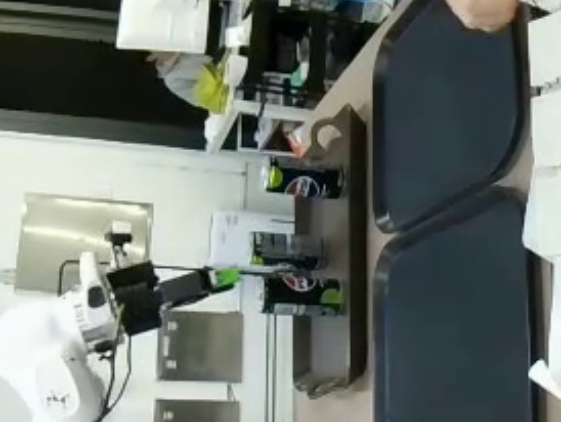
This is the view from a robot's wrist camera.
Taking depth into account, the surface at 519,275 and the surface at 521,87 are 16.6 cm apart.
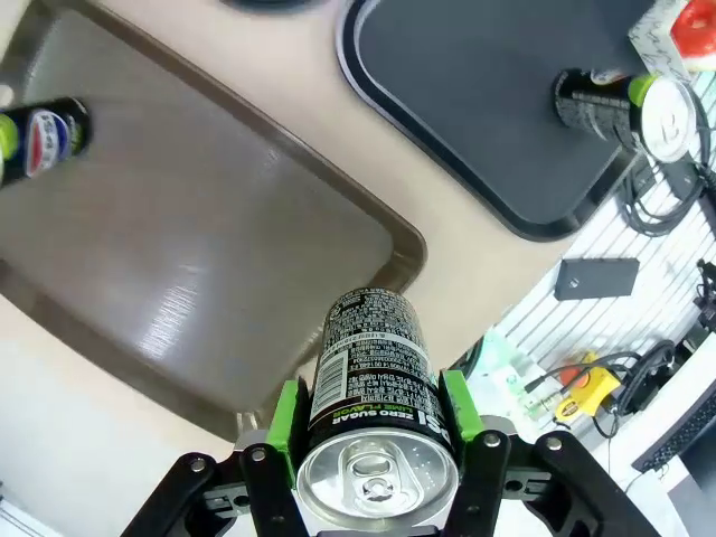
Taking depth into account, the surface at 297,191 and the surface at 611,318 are 55.8 cm apart.
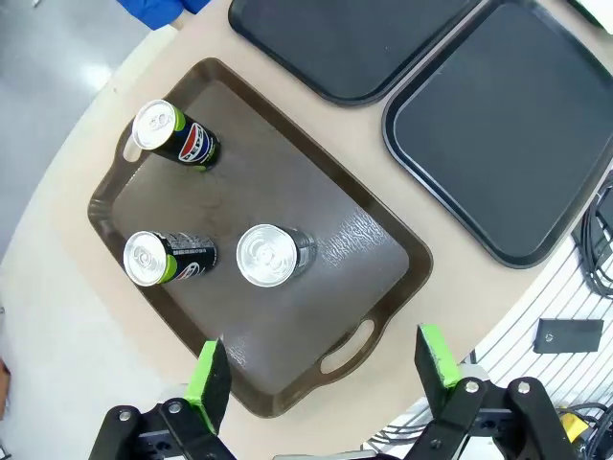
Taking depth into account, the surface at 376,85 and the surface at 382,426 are 42.4 cm apart.
